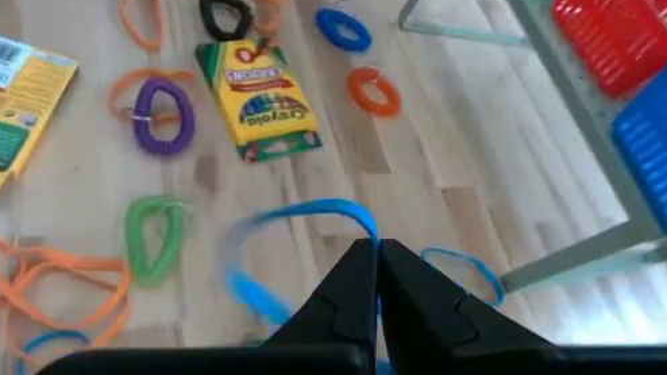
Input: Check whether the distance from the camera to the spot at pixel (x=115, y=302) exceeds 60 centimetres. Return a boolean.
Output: false
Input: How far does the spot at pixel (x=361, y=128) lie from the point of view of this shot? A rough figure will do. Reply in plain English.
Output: 40 centimetres, roughly.
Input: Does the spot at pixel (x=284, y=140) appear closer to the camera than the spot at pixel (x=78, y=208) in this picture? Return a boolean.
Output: false
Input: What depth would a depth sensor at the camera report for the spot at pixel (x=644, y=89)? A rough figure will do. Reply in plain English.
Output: It's about 25 centimetres away.
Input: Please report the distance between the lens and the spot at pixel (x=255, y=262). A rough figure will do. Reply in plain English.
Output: Roughly 30 centimetres from the viewpoint.
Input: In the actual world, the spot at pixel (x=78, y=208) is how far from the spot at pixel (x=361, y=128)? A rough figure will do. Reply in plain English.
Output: It's about 23 centimetres.
